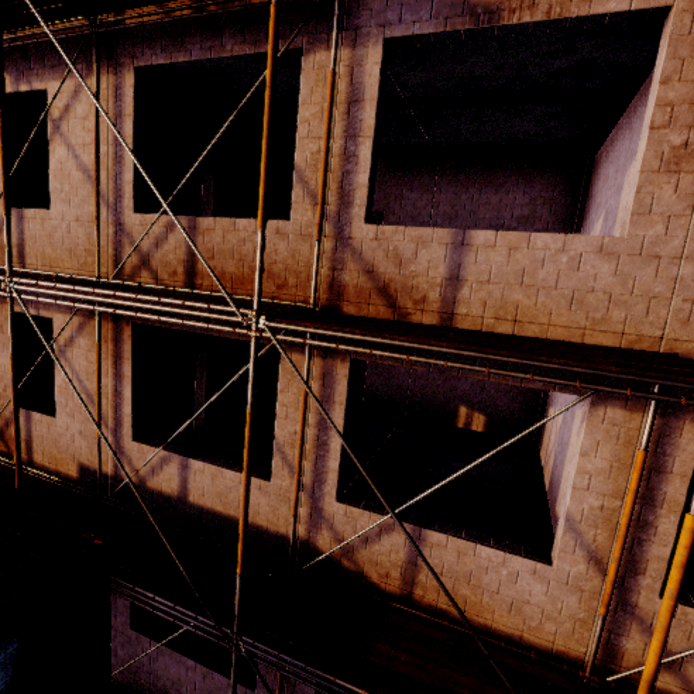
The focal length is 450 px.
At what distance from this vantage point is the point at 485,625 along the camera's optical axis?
20.3 ft

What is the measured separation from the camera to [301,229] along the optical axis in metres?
6.32

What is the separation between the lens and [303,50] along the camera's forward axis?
235 inches

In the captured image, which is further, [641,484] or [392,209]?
[392,209]

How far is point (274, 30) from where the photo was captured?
14.0 ft

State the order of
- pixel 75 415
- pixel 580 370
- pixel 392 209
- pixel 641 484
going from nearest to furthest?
pixel 580 370 → pixel 641 484 → pixel 75 415 → pixel 392 209

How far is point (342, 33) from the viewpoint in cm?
580

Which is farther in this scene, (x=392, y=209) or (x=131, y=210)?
(x=392, y=209)

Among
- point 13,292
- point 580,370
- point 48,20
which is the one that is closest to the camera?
point 580,370

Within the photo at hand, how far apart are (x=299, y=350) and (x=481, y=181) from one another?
356 inches

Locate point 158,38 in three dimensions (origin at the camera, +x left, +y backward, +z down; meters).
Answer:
(2.85, -6.66, -4.63)

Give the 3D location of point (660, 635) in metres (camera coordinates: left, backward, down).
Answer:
(-2.55, -3.88, 2.37)

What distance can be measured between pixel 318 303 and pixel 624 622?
17.9ft

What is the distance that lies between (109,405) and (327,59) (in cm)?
666

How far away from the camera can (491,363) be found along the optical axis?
18.8 feet

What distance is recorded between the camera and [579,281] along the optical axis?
17.5 feet

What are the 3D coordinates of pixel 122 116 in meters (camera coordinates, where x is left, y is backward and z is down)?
(3.64, -7.06, -3.71)

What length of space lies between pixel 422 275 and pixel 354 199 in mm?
1355

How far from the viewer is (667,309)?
5.10m

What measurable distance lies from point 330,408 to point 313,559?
2.47 meters

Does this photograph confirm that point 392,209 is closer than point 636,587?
No

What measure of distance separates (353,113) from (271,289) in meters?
2.56

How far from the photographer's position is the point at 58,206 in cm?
776
